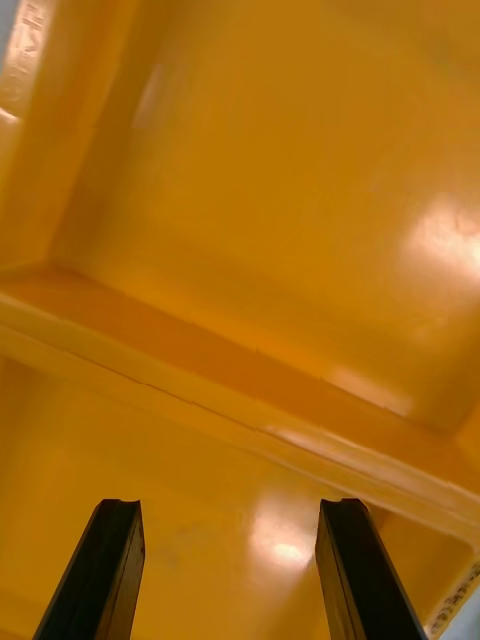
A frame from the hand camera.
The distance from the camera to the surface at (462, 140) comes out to 0.23 metres.
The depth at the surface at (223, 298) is 0.26 metres.
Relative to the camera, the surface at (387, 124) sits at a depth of 0.23 metres.
